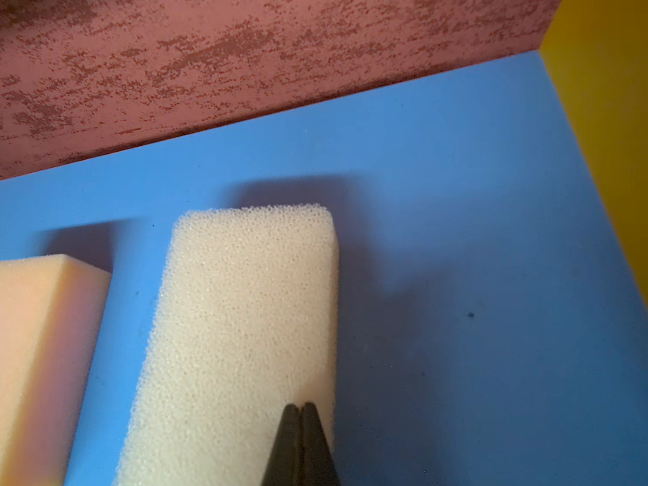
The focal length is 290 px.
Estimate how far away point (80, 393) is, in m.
0.144
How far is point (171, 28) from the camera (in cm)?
23.7
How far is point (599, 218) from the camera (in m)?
0.110
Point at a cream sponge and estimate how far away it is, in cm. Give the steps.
Location: (243, 339)
Opposite edges: (144, 362), (335, 367)
Size in the image = sqrt((335 - 144)**2 + (367 - 362)**2) = 191 px
Actual size ~ 7.0 cm
Depth = focal length * actual size / size in the image = 290 * 7.0 / 191 = 10.6 cm
